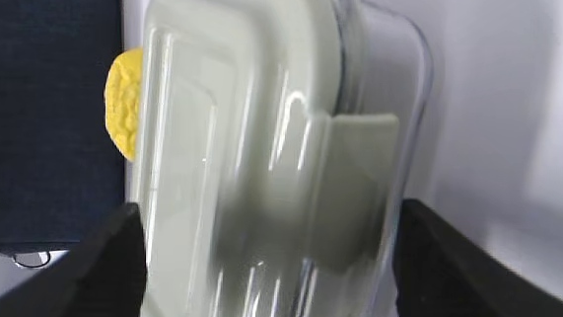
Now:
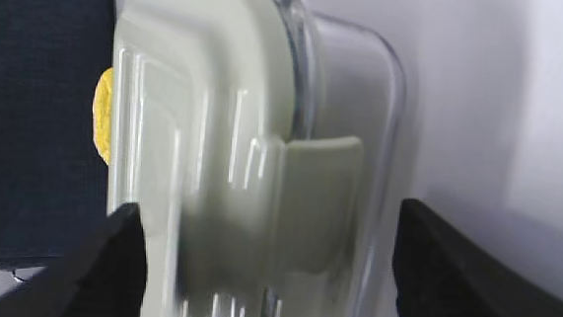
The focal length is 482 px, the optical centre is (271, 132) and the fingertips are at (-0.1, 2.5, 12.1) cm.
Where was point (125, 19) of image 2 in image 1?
out of view
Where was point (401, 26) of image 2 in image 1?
[431, 12]
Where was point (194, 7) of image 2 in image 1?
out of view
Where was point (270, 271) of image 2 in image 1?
[307, 244]
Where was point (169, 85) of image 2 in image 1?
[206, 64]
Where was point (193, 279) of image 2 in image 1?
[229, 252]
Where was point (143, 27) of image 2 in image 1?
[178, 6]
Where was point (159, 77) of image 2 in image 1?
[195, 56]
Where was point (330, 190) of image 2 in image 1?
[368, 164]
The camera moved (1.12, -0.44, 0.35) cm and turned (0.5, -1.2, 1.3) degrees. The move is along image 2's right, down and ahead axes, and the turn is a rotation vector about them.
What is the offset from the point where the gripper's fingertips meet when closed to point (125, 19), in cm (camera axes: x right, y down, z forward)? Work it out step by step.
Match in image 1: out of view, so can't triangulate
Depth by eye: about 15.0 cm
Right of the camera = (x - centre x) * depth / focal length = (125 - 271) * 15.0 / 482 = -4.5 cm
Down from the camera = (y - centre y) * depth / focal length = (19 - 132) * 15.0 / 482 = -3.5 cm
From the fingertips = (right, down, depth) - fingertips = (-4.5, -3.5, 15.0) - (-0.1, 2.5, 12.1) = (-4.4, -6.0, 2.9) cm
Between the fingers? no
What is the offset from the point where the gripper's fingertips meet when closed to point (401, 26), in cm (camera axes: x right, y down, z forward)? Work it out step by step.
Match in image 1: (431, 12)
Lens distortion: small
With the camera's turn undone = (431, 12) rotated by (-0.5, 1.2, -1.3) degrees = (439, 12)
Disparity in x = 439 - 401 = 38 px
Pixels from centre = 439 - 271 = 168 px
Depth = (focal length * move right - pixels from centre * move ahead) / disparity = (482 * 1.12 - 168 * 0.35) / 38 = (539.84 - 58.8) / 38 = 481.04 / 38 = 12.7 cm
Right of the camera = (x - centre x) * depth / focal length = (401 - 271) * 12.7 / 482 = 3.4 cm
Down from the camera = (y - centre y) * depth / focal length = (26 - 132) * 12.7 / 482 = -2.8 cm
From the fingertips = (right, down, depth) - fingertips = (3.4, -2.8, 12.7) - (-0.1, 2.5, 12.1) = (3.5, -5.3, 0.6) cm
Between the fingers? no
